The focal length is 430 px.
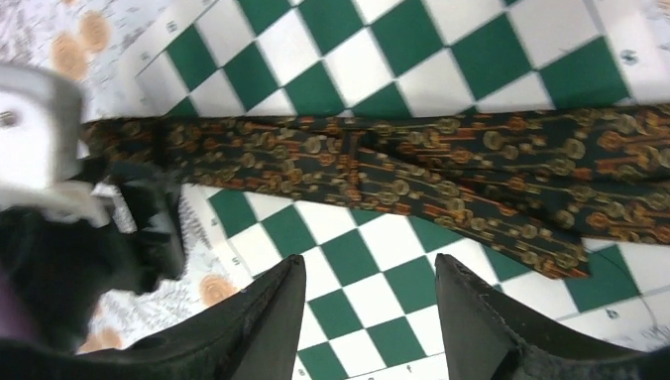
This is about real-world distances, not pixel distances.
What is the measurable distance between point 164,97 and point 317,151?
0.473 feet

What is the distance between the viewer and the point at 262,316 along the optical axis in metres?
0.09

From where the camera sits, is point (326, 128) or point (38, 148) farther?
point (326, 128)

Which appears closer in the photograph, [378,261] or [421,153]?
[421,153]

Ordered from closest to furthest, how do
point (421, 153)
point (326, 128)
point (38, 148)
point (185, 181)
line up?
point (38, 148)
point (421, 153)
point (326, 128)
point (185, 181)

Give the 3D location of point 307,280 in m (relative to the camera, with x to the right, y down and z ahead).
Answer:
(-0.021, 0.071, 0.338)

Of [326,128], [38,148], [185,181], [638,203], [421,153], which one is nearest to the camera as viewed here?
[38,148]

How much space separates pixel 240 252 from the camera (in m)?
0.36

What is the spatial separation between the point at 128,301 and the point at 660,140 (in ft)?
1.52

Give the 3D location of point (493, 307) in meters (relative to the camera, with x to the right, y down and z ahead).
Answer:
(0.035, 0.026, 0.090)

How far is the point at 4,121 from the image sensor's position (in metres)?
0.17

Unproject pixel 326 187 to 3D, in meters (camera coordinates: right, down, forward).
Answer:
(-0.005, -0.002, 0.301)

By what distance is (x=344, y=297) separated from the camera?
12.88 inches

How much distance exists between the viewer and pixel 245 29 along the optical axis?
307 mm

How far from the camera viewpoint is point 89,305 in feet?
0.73

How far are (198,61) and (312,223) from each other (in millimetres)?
146

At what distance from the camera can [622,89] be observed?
0.714ft

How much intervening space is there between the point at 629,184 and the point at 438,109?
0.12m

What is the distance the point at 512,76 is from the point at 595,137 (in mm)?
56

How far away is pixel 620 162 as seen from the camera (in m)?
0.22

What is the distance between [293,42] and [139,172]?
0.445ft

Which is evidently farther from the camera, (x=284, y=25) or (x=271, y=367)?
(x=284, y=25)

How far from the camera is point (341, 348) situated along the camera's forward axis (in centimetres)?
34.1
